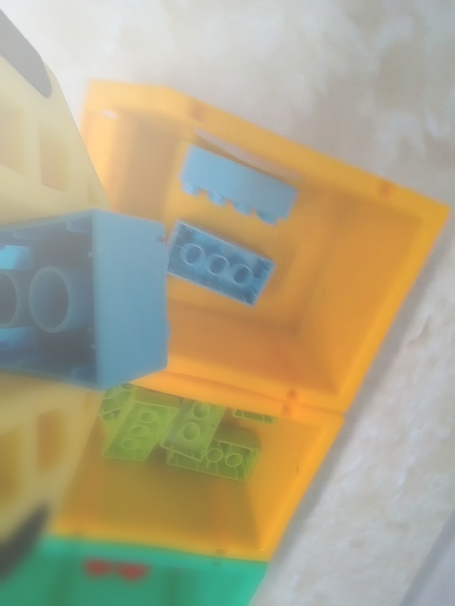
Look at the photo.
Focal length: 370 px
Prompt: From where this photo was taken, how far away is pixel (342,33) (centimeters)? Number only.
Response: 21.2

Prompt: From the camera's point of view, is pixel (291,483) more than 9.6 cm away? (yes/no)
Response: Yes.

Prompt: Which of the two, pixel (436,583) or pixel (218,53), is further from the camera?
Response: pixel (436,583)

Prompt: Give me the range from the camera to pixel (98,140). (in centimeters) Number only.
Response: 17.9

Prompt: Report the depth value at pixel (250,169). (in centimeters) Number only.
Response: 20.0

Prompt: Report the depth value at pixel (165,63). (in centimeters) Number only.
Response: 20.8

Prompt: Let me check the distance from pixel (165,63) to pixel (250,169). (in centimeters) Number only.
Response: 8.0

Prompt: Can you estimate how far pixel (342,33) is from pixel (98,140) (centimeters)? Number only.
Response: 15.2

